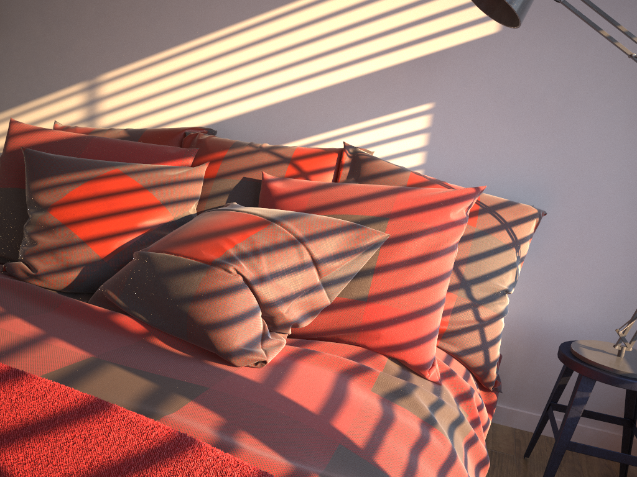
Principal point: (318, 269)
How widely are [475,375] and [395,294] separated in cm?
48

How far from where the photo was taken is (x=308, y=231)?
4.79 ft

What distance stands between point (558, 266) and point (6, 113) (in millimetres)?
2661

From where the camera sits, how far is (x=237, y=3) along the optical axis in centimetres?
228

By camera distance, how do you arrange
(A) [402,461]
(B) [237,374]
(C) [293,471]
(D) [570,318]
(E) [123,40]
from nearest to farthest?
1. (C) [293,471]
2. (A) [402,461]
3. (B) [237,374]
4. (D) [570,318]
5. (E) [123,40]

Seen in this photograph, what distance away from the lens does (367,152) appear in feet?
6.88

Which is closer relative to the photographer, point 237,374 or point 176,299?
point 237,374

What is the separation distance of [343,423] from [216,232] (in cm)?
61

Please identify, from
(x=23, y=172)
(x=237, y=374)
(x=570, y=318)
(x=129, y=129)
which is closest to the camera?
(x=237, y=374)

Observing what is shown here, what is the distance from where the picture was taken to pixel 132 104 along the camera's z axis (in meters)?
2.52

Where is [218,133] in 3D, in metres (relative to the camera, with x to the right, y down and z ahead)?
(-0.44, -0.59, 2.41)

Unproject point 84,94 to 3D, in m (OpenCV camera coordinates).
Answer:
(-1.10, -0.82, 2.59)

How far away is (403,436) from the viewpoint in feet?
3.77

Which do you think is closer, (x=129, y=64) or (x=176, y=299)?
(x=176, y=299)

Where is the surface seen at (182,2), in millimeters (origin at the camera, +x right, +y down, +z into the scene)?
(-581, -1141, 2354)

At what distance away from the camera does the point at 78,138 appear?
2.04 metres

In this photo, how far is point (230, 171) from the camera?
201 centimetres

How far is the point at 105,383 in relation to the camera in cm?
105

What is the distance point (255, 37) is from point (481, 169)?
1072 millimetres

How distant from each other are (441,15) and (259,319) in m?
1.42

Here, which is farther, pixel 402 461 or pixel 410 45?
pixel 410 45

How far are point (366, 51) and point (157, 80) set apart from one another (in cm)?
96

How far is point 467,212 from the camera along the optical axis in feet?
5.52
